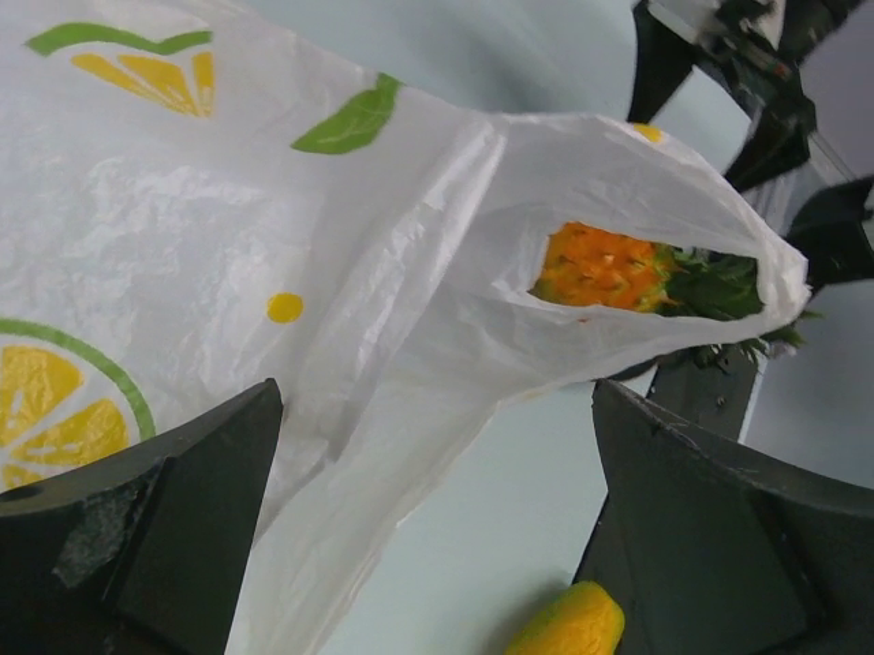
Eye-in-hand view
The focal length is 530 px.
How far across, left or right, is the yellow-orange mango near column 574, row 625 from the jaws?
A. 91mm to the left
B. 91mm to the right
B
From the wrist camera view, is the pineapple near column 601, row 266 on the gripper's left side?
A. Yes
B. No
B
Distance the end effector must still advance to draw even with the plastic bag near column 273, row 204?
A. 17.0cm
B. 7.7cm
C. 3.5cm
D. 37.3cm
A
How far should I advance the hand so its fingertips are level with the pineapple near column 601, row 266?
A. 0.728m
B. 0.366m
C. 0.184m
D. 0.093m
C
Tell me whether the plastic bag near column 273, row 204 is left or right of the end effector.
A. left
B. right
A
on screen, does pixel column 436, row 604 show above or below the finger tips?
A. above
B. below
B
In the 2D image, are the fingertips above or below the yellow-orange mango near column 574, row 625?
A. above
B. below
A
